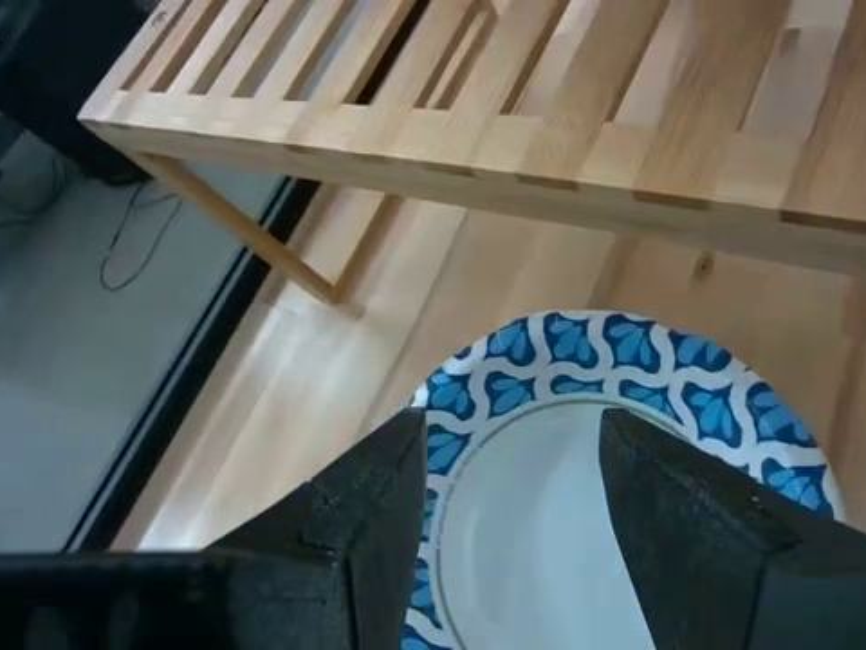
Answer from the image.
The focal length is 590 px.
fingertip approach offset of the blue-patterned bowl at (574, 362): 139 mm.
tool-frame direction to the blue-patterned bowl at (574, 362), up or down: Down.
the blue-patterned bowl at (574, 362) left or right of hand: Right.
